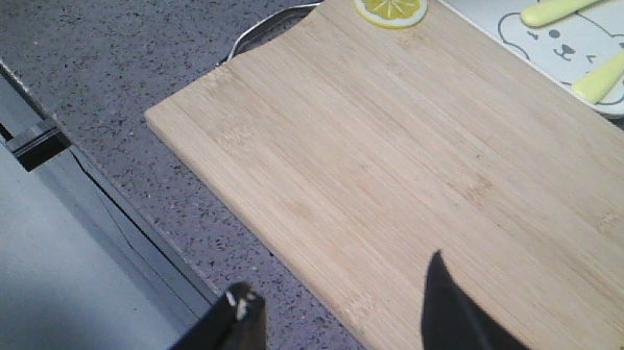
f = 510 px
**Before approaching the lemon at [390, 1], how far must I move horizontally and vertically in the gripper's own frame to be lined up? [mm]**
42 millimetres to the right, 58 millimetres up

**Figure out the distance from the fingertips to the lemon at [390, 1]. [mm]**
340 millimetres

